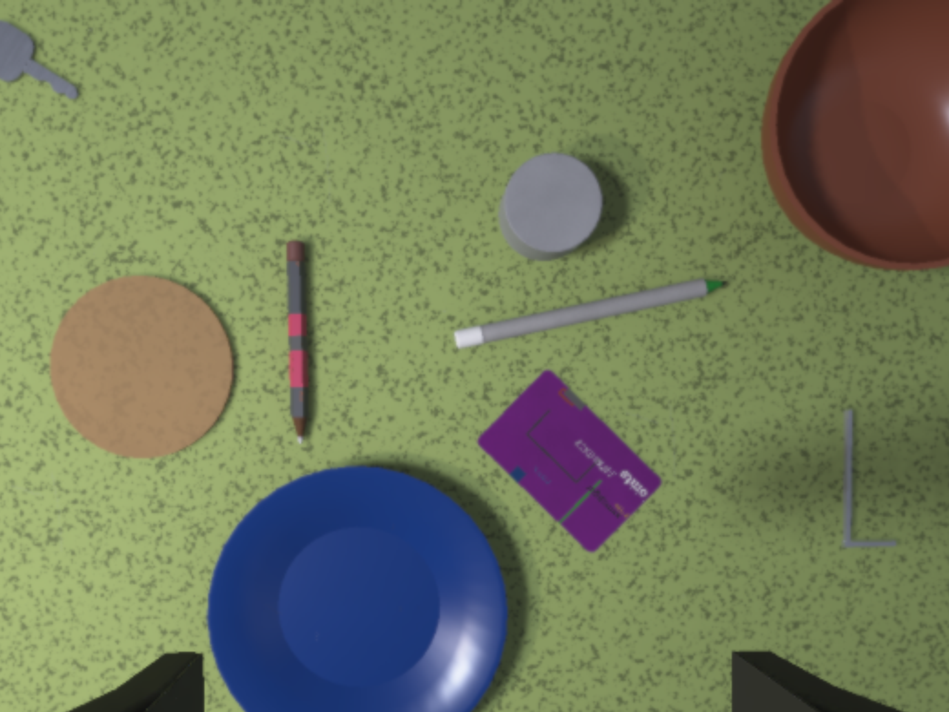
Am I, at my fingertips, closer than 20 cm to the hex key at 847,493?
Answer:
no
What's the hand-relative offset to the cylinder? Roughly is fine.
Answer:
right: 5 cm, up: 16 cm, forward: 23 cm
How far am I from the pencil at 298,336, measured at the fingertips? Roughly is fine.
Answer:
around 28 cm
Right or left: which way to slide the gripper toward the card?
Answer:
right
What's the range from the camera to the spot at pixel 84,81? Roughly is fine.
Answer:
around 41 cm
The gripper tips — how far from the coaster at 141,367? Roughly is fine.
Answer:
around 31 cm
